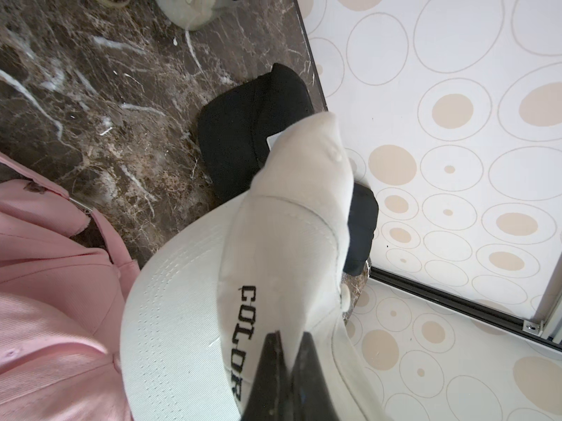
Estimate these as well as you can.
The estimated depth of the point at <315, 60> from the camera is 45.8 cm.
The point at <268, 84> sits 31.7 cm from the camera.
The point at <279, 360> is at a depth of 7.6 cm.
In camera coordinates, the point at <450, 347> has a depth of 63.1 cm.
